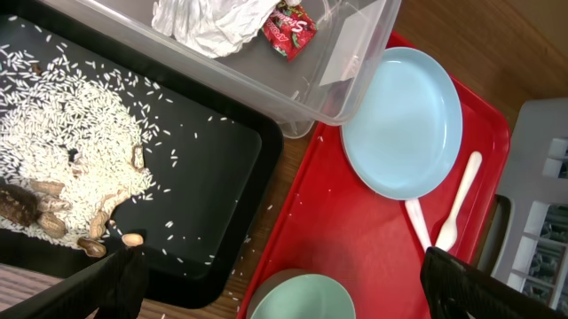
Is the TCP nearer the red tray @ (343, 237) or the pale blue plate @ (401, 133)?
The red tray
Along the approach vector, what's the offset from the TCP to the white spoon @ (448, 233)?
24.0 centimeters
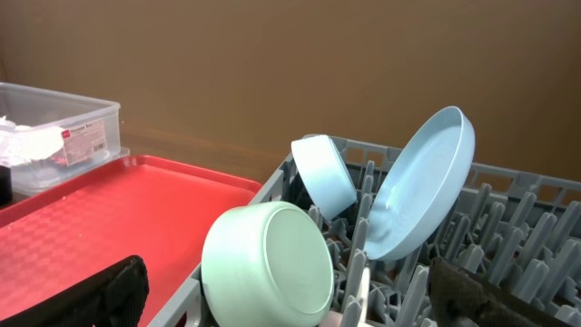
Along the approach vector, what's the offset from the TCP to the red tray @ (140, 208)?
29.0 centimeters
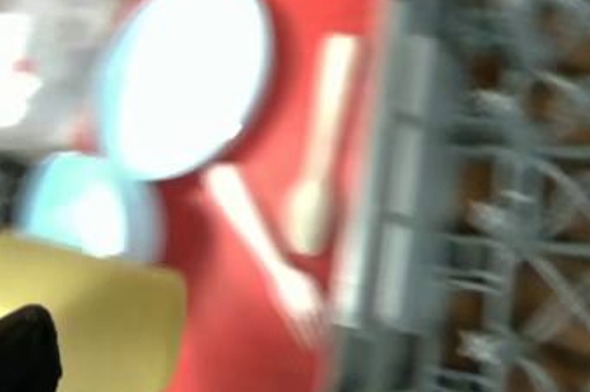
Along the approach vector, what's the offset from the TCP to the yellow cup?
11.8 centimeters
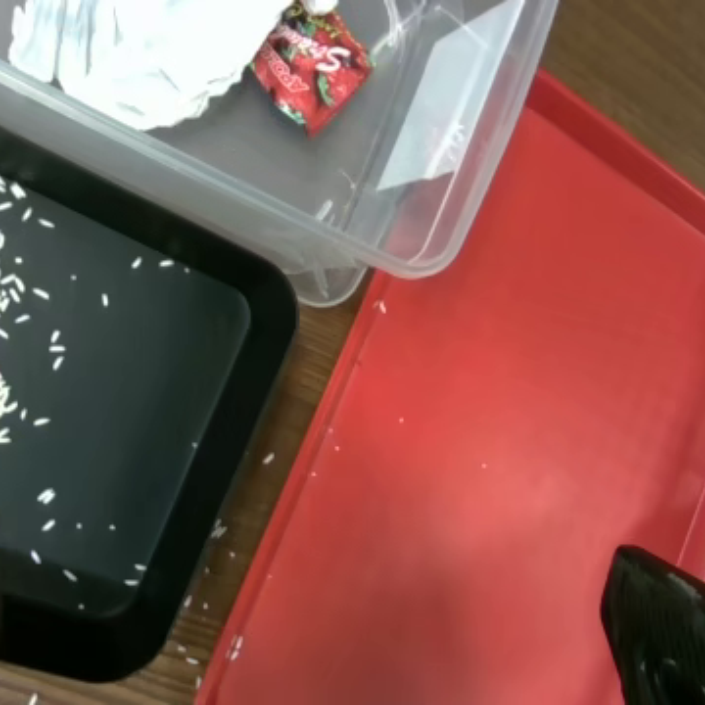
Along the approach vector, what's the offset from the TCP to the red tray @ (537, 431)?
24.2 centimeters
